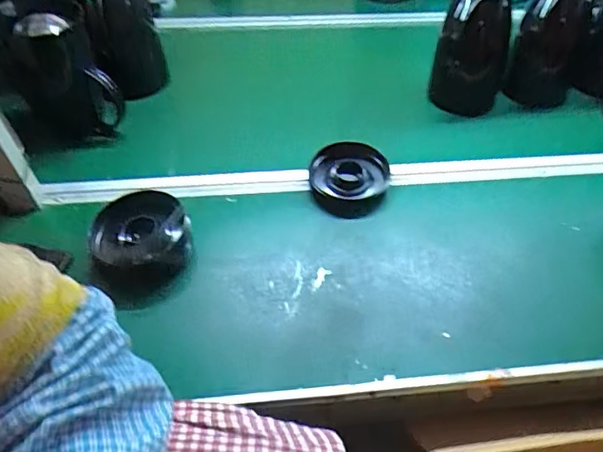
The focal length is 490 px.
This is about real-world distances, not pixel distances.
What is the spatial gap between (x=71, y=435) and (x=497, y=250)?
22.23 inches

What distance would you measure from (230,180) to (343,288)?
25.9 centimetres

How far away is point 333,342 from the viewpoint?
0.56 meters

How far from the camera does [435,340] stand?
1.855 ft

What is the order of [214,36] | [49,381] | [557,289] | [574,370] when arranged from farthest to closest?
[214,36]
[557,289]
[574,370]
[49,381]

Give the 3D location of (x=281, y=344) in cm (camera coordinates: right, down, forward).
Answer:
(-2.3, 14.1, 57.1)

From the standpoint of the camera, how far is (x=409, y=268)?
24.99 inches

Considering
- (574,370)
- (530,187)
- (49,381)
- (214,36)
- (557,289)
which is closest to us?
(49,381)

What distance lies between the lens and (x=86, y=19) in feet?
2.70

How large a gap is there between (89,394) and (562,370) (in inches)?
19.49

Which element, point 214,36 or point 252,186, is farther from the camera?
point 214,36

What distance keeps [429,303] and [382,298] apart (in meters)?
0.06

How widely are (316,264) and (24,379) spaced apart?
1.318 feet

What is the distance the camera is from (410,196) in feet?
2.38

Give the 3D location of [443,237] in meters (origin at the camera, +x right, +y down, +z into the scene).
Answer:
(0.198, 0.017, 0.664)

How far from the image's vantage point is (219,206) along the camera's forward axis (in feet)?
2.40

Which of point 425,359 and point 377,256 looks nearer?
point 425,359

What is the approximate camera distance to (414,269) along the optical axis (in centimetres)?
63.2

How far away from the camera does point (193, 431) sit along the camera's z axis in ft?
1.31

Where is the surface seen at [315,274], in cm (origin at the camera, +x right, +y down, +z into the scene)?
(1.9, 6.4, 63.6)

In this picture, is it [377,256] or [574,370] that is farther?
[377,256]

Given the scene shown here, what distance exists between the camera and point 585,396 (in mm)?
638

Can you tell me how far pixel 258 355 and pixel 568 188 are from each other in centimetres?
54.8
